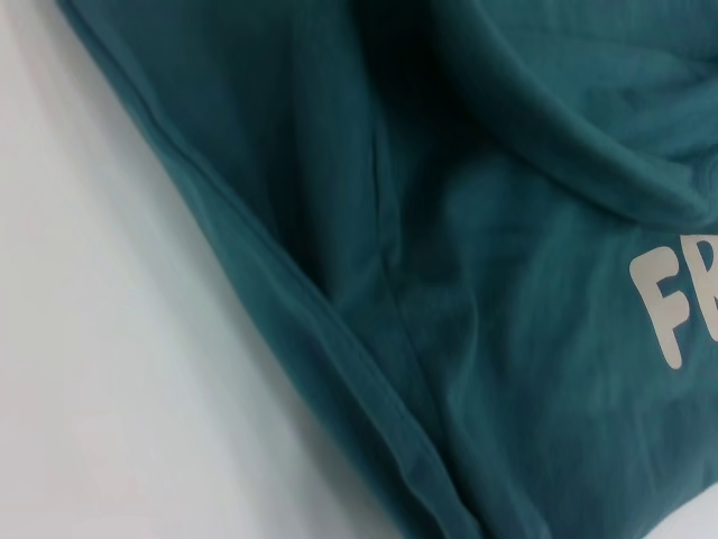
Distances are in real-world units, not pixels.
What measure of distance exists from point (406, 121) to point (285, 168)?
54 millimetres

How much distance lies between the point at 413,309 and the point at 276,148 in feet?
0.226

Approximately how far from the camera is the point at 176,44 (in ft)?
0.682

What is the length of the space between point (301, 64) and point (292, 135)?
0.023 m

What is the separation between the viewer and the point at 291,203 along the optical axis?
0.218 meters

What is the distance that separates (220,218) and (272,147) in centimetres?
3.0

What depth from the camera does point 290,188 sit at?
21.8 centimetres

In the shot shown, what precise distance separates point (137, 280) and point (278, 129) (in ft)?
0.213

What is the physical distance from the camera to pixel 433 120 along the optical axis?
0.250m

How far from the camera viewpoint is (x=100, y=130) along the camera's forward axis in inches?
7.75

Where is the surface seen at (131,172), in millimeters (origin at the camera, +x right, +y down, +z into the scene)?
(-64, -29, 200)

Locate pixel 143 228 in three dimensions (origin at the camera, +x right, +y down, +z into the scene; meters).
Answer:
(-0.061, -0.013, 0.200)

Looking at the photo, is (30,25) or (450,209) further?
(450,209)

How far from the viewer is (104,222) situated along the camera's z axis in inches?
7.68

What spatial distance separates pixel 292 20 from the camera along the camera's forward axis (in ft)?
0.728

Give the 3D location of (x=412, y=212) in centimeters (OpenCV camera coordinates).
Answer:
(2.1, -2.1, 23.8)

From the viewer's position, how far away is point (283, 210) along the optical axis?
8.57 inches

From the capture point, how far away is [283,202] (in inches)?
8.57

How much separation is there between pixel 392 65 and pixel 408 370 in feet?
0.349

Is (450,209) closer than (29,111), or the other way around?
(29,111)
